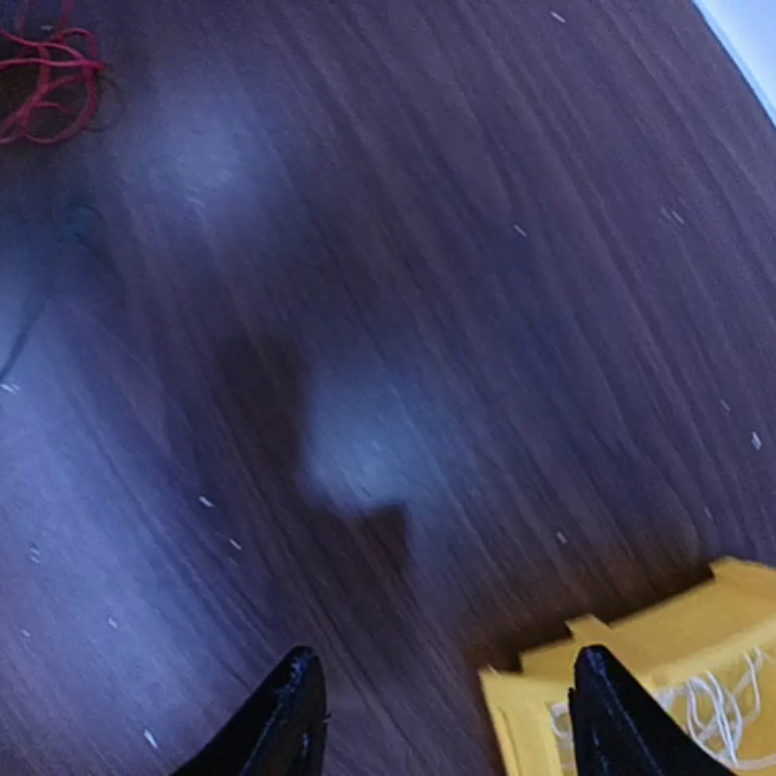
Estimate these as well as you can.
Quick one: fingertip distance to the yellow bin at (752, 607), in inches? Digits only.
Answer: 7.0
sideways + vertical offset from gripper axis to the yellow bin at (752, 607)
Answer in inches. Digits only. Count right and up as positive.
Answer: (5.3, -3.3)
